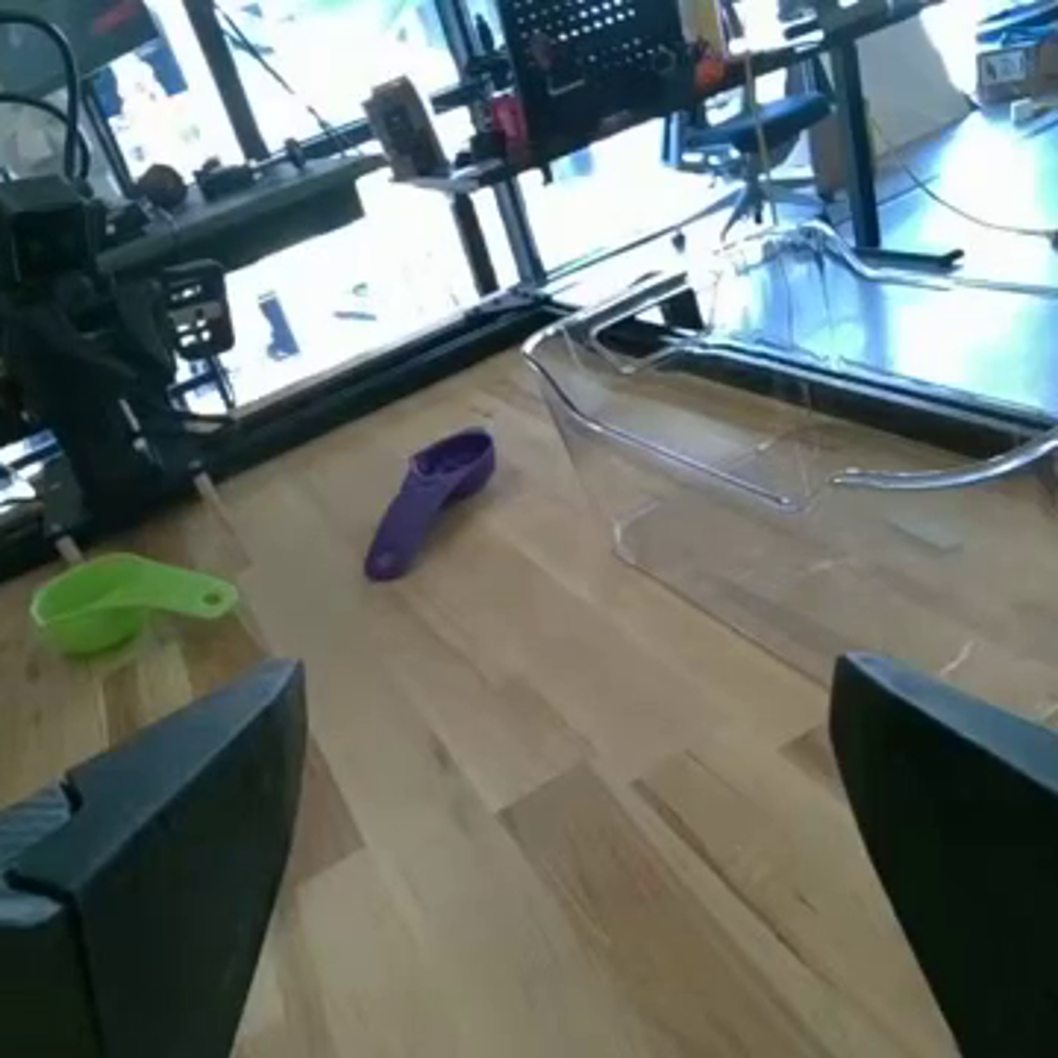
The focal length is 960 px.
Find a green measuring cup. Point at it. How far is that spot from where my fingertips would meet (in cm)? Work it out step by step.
Where the fingertips would meet: pixel (581, 696), depth ~ 10.9 cm
Green measuring cup: pixel (95, 603), depth ~ 52.7 cm
Ahead = object depth - fingertip depth = 52.7 - 10.9 = 41.8 cm
Right of the fingertips ~ -22.8 cm
Down from the fingertips ~ 2.0 cm
Straight-line distance = sqrt(ahead**2 + right**2 + down**2) = sqrt(41.8**2 + (-22.8)**2 + 2.0**2) = 47.7 cm
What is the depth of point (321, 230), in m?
1.18
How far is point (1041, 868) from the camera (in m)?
0.07
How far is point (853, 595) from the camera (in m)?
0.38
